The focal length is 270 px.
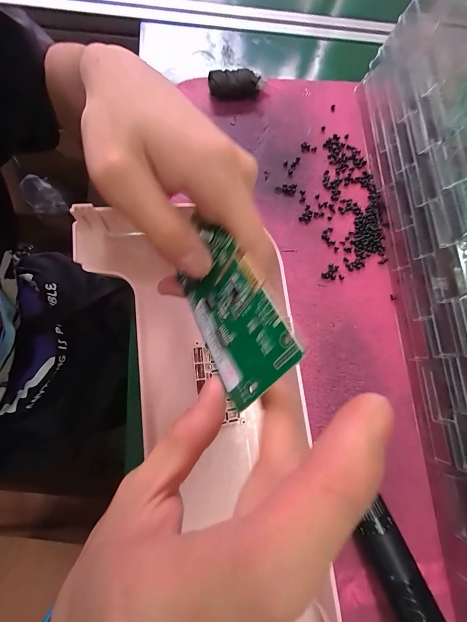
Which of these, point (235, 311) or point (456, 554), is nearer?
point (235, 311)

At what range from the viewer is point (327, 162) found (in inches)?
12.95

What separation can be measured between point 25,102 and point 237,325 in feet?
1.062

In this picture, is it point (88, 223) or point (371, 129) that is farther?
point (371, 129)

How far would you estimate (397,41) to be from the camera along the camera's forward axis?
11.97 inches

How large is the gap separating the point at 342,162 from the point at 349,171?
0.013 metres

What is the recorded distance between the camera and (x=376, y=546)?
0.748 feet

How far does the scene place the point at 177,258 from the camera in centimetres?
12.6

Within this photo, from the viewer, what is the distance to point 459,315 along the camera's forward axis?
24.4 cm

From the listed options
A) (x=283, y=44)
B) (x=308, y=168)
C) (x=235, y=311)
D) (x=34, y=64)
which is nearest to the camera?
(x=235, y=311)

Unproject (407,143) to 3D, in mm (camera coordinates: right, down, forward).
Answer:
(187, -181, 290)

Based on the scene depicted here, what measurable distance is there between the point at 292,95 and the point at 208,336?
35.5cm

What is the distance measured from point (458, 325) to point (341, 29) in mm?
445

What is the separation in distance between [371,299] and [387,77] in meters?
0.269

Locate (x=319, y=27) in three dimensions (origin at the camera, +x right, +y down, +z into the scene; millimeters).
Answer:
(124, -408, 388)

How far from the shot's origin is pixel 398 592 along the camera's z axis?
0.216 m

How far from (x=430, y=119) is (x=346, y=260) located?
15.6 cm

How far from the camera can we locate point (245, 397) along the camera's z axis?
0.113 m

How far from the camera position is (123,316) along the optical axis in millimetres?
428

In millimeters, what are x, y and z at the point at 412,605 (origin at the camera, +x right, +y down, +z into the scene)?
(139, 229, 210)

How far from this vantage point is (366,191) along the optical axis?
0.328 m

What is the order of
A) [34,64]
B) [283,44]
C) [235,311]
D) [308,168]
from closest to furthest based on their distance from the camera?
[235,311], [34,64], [308,168], [283,44]

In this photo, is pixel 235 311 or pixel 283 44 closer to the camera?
pixel 235 311
